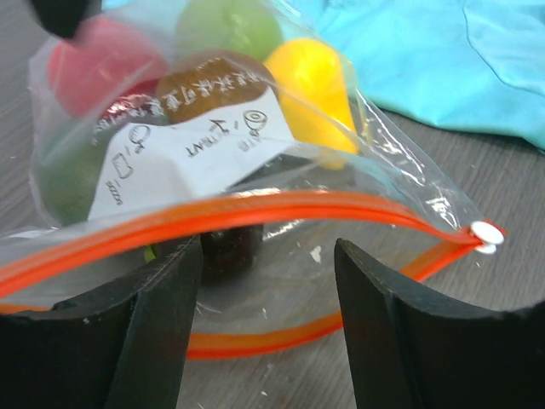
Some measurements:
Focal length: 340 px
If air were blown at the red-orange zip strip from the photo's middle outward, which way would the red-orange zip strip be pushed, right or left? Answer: Left.
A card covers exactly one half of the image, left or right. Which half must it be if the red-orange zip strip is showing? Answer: Right.
